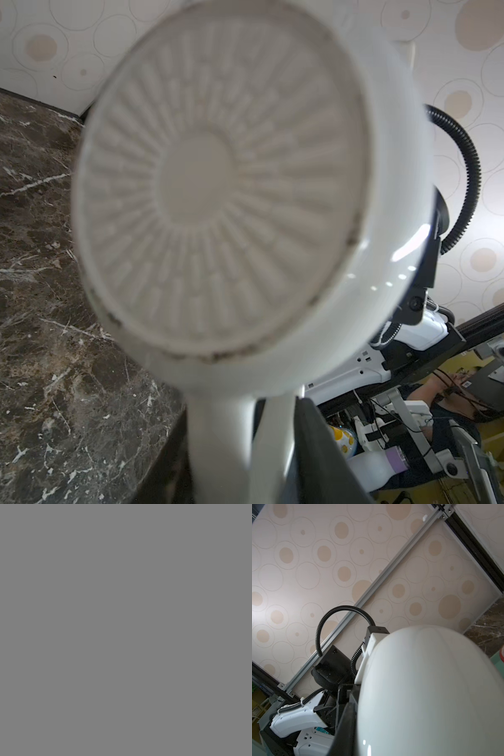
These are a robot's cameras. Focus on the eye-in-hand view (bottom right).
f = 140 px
Input: Find the depth of the spot at [281, 638].
Output: around 599 millimetres
Input: how far away is the spot at [309, 557] from the camera in this shot
Output: around 558 millimetres
Input: What's the camera depth reading for the spot at [269, 639]?
Output: around 592 millimetres
